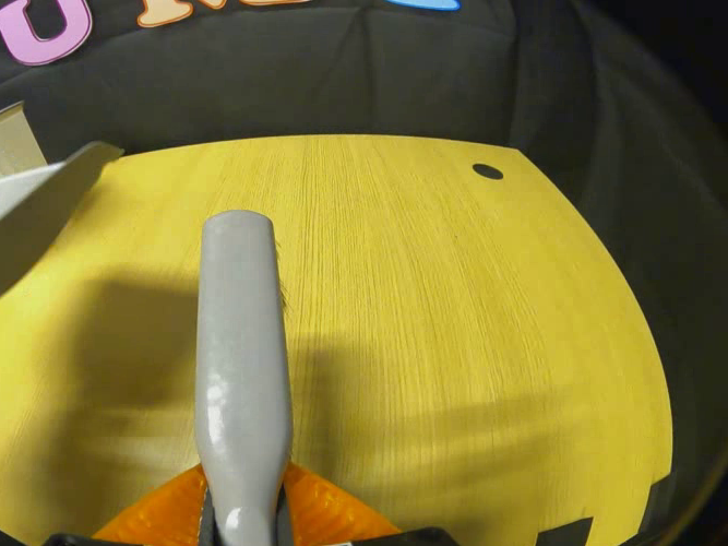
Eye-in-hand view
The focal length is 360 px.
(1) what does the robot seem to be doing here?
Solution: It seems to be holding a grey handled object over the table, maybe to sweep or wipe it.
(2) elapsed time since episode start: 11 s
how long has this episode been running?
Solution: 11 seconds
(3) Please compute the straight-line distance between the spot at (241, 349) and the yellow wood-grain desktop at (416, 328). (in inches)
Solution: about 7.3 inches
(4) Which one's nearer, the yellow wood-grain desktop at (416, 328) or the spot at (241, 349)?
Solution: the spot at (241, 349)
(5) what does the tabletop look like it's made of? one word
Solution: Wood
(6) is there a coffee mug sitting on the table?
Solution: No, there's no mug on the table.
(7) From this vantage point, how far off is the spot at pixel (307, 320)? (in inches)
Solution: about 10.6 inches
